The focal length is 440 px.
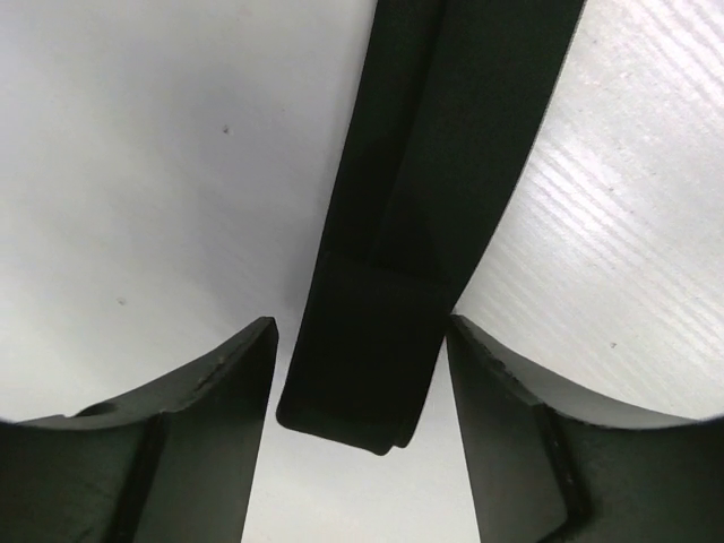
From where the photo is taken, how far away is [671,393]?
0.151m

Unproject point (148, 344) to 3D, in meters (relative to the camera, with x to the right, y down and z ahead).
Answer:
(-0.080, 0.026, 0.163)

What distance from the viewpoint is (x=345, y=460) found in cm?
18.0

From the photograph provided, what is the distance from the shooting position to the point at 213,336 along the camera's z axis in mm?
157

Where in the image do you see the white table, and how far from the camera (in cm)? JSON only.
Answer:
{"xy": [136, 170], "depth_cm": 13.2}

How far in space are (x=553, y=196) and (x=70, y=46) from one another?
14.1 centimetres

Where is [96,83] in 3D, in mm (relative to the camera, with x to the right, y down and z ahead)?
(-75, -54, 122)

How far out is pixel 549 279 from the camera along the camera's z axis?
0.452 ft

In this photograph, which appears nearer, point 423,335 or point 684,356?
point 423,335

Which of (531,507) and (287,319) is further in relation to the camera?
(287,319)

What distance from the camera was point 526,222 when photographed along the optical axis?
0.130 metres

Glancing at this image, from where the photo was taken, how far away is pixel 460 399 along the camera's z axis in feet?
0.432

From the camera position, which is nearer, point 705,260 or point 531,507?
point 531,507

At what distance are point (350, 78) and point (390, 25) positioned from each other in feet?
0.053

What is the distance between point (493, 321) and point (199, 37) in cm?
12.1

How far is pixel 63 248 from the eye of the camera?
0.149 meters

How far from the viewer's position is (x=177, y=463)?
0.073 m

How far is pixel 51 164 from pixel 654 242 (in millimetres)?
185

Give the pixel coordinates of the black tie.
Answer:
(453, 136)
